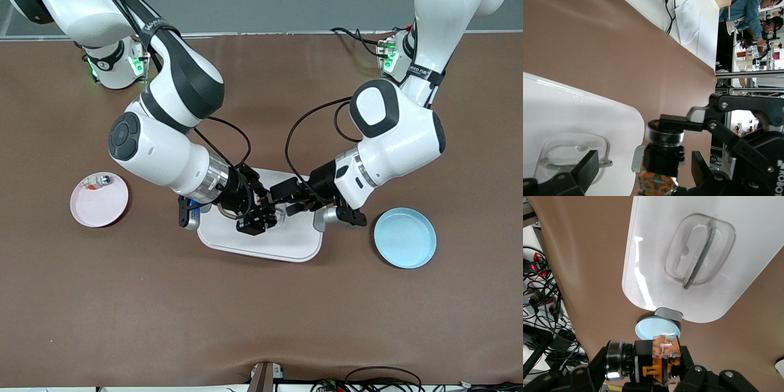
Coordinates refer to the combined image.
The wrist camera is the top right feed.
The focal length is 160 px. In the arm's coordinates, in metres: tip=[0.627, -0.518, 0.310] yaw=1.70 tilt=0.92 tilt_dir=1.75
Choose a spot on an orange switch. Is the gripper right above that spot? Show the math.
Orange switch: pixel (661, 159)
Where the gripper would land: (572, 135)
Gap right in the picture ~ 0.038 m
Gap up in the picture ~ -0.014 m
Picture right, in the arm's axes = (cos(yaw), sin(yaw)) = (cos(1.70), sin(1.70)) = (-0.129, 0.992)
Picture up, in the arm's axes = (-sin(yaw), cos(yaw)) = (-0.992, -0.129)
Move = gap right * picture right + gap up * picture up = 0.038 * (-0.129, 0.992) + (-0.014) * (-0.992, -0.129) = (0.009, 0.040) m
Goal = tip + move = (0.627, -0.518) + (0.009, 0.040) = (0.636, -0.478) m
Length of the move = sqrt(0.009**2 + 0.040**2) = 0.041 m
Lined up (within 0.02 m)? 0.041 >= 0.02, so no
